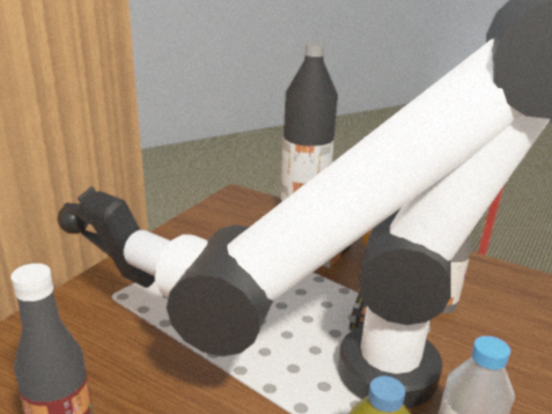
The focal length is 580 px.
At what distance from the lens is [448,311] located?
0.826 metres

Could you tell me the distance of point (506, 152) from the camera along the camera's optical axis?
524mm

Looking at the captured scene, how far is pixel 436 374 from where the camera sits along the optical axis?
66.0 centimetres

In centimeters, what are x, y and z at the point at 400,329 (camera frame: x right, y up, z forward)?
(13.7, -13.5, 62.9)

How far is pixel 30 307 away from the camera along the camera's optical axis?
46.4cm

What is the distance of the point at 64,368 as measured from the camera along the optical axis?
48.9 cm

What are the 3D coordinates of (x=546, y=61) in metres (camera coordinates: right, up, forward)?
(0.213, 0.113, 0.470)

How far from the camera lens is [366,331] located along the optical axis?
2.180 ft

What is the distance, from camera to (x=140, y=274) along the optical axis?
2.194 ft

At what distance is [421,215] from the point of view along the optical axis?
22.57 inches

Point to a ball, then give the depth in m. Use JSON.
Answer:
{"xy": [71, 222], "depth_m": 0.703}
